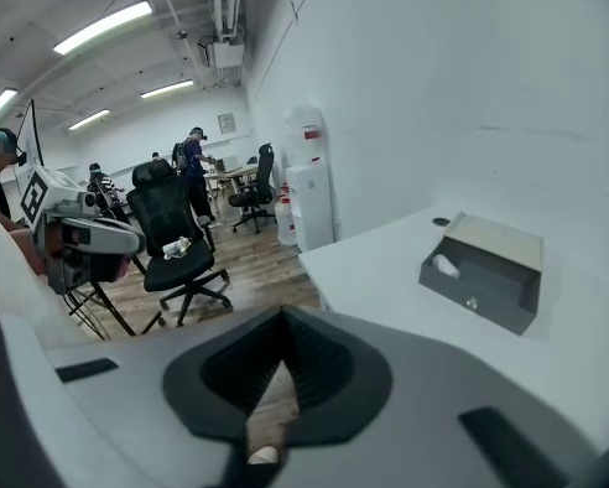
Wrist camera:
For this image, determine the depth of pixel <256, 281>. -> The camera is 161.9 centimetres from pixel <256, 281>.
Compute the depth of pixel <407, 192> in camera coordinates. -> That's 79.9 centimetres.
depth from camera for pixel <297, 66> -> Roughly 121.9 centimetres from the viewpoint.
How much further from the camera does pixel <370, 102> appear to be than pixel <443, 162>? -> Pixel <370, 102> is farther by 18.6 centimetres.
